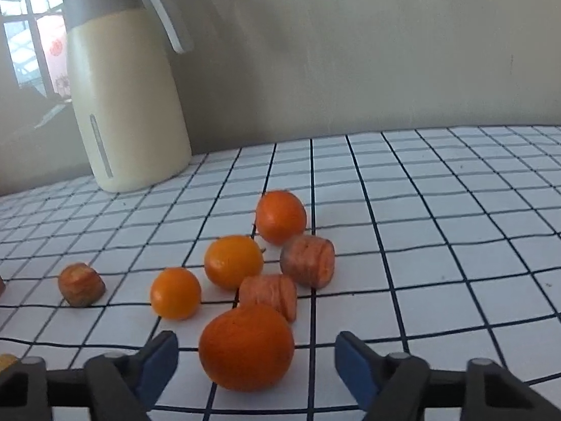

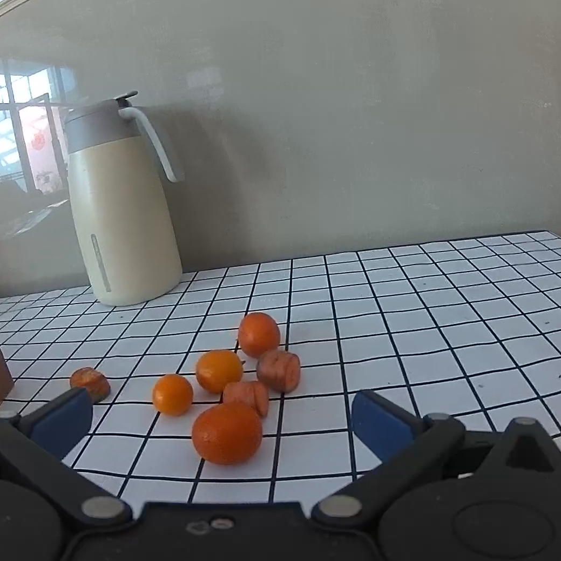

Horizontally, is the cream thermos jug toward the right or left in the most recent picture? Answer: left
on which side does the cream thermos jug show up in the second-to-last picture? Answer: left
